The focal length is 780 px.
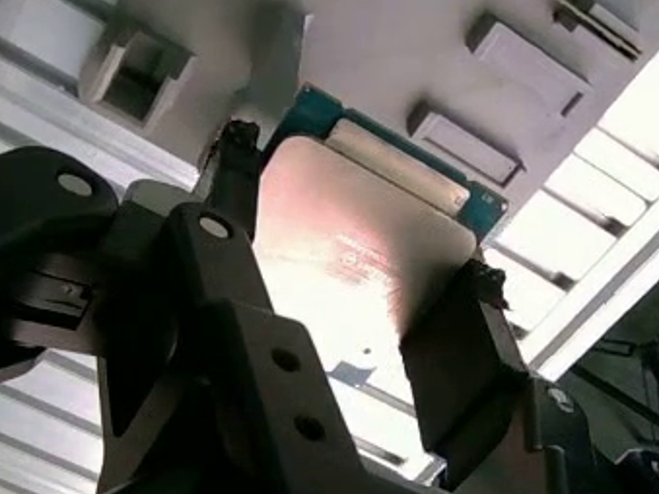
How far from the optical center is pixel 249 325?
8.7 centimetres

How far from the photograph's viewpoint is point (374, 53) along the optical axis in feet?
1.17

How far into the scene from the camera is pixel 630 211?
0.41 metres

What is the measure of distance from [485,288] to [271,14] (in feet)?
0.78

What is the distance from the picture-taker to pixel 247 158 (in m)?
0.14

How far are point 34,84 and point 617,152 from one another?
11.28 inches

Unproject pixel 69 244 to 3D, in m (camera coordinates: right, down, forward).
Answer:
(-0.034, 0.000, 0.099)

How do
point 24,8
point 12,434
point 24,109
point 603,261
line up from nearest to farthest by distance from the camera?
1. point 24,8
2. point 24,109
3. point 603,261
4. point 12,434

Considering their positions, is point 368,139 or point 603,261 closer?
point 368,139

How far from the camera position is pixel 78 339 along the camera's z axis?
0.341ft

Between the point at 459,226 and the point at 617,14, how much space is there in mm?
252

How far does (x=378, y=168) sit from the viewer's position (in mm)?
138

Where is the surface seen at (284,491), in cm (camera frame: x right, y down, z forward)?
(-0.4, 2.2, 6.8)

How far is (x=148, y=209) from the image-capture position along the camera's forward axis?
4.52 inches

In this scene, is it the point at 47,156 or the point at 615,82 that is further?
the point at 615,82

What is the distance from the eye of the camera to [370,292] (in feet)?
0.49

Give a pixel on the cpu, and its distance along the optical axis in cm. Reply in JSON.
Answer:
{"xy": [356, 246], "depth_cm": 14.4}
